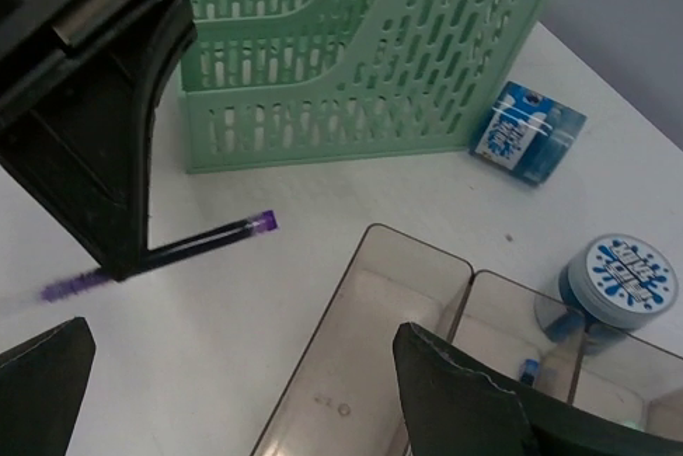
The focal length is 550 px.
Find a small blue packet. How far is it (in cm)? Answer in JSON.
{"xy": [528, 132], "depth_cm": 44.2}
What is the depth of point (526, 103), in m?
0.446
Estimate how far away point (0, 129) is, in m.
0.210
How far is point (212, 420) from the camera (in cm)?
37.4
